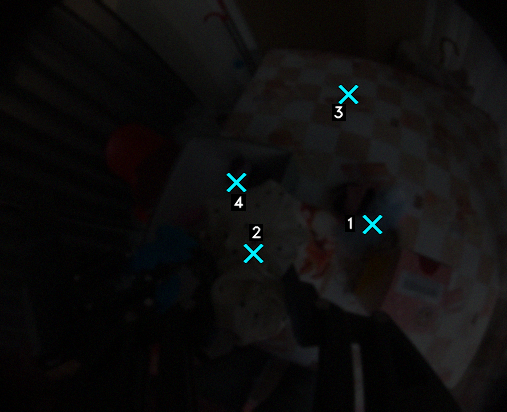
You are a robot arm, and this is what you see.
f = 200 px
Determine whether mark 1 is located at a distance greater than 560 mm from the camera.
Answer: Nope
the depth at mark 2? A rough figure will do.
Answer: Close to 105 mm.
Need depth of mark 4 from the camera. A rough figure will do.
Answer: Roughly 331 mm from the viewpoint.
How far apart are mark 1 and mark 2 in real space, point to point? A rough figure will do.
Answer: That's roughly 203 mm.
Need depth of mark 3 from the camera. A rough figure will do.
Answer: 348 mm or so.
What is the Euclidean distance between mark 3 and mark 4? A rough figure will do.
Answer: Roughly 330 mm in a straight line.
